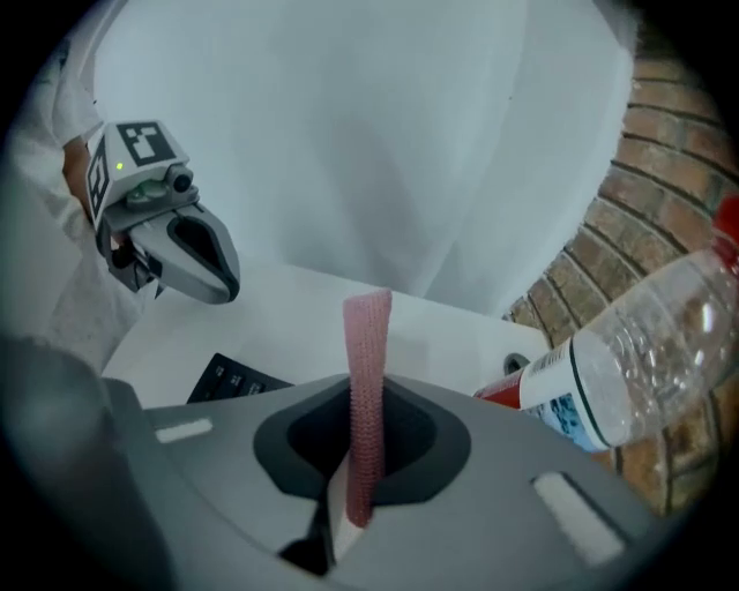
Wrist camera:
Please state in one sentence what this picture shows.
The picture shows a close view from a grey gripper above a white surface, with a second handheld gripper, a clear plastic bottle and part of a black keyed device nearby.
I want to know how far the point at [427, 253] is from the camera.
33.2 cm.
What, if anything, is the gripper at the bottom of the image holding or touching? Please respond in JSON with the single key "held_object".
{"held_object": "a narrow pink strip with a knitted or woven texture"}
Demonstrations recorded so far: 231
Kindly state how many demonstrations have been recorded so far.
231 demonstrations
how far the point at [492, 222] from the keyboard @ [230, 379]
40.1 cm.
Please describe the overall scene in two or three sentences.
A grey gripper in the foreground holds a pink textured strip over a white table, while a person in light clothing operates a similar gripper bearing black-and-white markers on the left. A clear plastic bottle with a red cap lies on the right, and part of a black device with keys is visible behind the foreground gripper. The background includes a plain pale surface and a brick-patterned area.
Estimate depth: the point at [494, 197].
22.6 cm.
